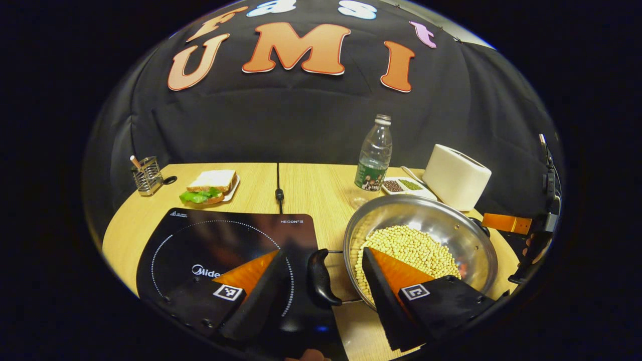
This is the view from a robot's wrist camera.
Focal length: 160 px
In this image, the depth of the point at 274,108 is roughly 48 centimeters.
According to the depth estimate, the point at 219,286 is 6 centimeters from the camera.
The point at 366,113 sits 54 centimeters from the camera.
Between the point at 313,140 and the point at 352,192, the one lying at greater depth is the point at 313,140.
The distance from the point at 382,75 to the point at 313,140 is 41 centimeters.
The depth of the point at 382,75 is 45 centimeters.
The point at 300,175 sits 46 centimeters from the camera.
